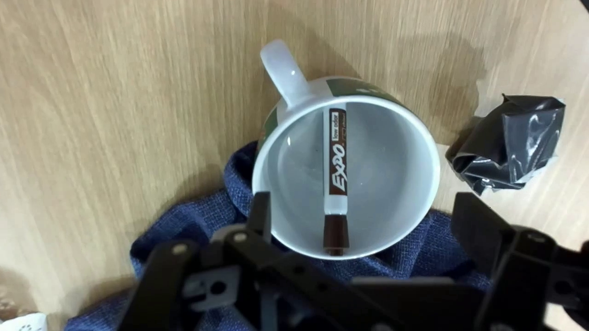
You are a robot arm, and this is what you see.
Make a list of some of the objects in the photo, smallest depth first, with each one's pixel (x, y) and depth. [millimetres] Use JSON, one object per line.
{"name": "brown Expo marker", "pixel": [336, 238], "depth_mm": 227}
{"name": "black plastic wrapped object", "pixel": [519, 137], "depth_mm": 249}
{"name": "white mug", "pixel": [393, 167], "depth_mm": 252}
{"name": "dark blue cloth", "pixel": [431, 249], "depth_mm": 350}

